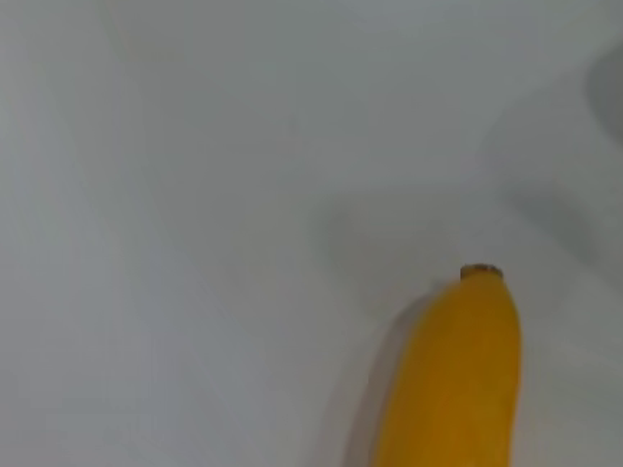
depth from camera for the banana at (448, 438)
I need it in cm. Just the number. 25.6
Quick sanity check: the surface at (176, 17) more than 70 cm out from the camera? no
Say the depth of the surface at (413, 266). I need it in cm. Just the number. 33.8
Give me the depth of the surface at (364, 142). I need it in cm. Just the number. 36.7
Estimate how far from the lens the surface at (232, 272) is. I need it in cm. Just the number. 32.5
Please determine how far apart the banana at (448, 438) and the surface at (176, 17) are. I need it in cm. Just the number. 22.9
